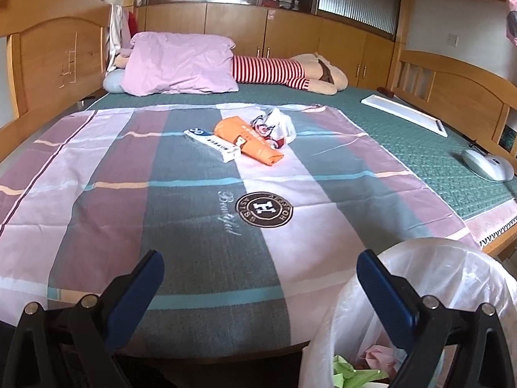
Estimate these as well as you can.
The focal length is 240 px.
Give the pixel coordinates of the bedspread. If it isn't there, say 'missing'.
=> <176, 184>
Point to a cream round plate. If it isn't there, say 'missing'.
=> missing
